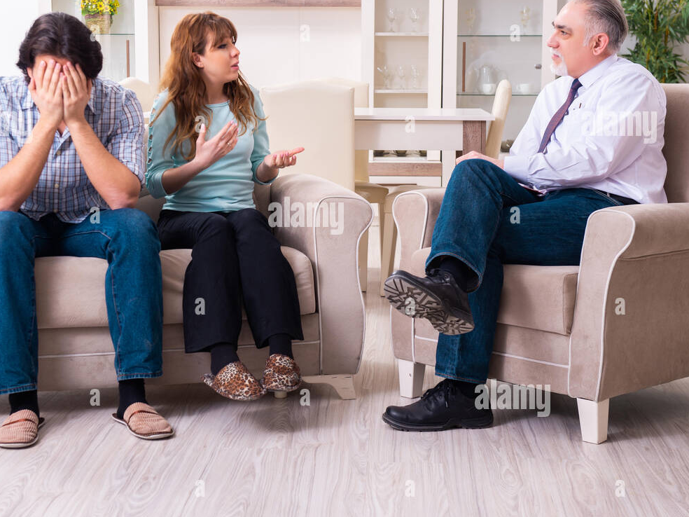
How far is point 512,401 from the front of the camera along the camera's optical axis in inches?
90.1

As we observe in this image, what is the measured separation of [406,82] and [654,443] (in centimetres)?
395

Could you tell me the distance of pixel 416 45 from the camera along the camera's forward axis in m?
5.57

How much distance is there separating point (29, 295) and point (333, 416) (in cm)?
78

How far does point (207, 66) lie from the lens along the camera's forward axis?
236 cm

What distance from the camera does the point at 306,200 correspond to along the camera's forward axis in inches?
89.0

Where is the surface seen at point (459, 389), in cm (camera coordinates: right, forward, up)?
(27, 208, -31)

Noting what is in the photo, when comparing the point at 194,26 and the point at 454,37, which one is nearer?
the point at 194,26

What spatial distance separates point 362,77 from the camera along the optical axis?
5.58 m

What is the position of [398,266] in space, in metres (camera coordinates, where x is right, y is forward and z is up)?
(0.14, 2.26, -0.02)

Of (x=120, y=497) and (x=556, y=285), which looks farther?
(x=556, y=285)

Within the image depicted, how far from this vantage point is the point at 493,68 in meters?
5.54

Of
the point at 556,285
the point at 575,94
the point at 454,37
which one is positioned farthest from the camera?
the point at 454,37

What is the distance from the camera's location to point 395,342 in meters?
2.28

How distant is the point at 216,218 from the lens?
7.06ft

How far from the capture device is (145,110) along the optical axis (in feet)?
12.9

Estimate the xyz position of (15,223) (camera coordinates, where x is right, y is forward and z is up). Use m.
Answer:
(-0.75, 1.94, 0.08)

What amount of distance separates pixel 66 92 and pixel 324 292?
2.61 ft

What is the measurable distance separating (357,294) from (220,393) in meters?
0.48

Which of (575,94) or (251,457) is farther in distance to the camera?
(575,94)

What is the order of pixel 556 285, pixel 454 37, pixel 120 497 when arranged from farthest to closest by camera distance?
pixel 454 37 > pixel 556 285 > pixel 120 497

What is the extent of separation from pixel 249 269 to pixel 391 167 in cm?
311

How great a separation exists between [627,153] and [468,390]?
0.68 meters
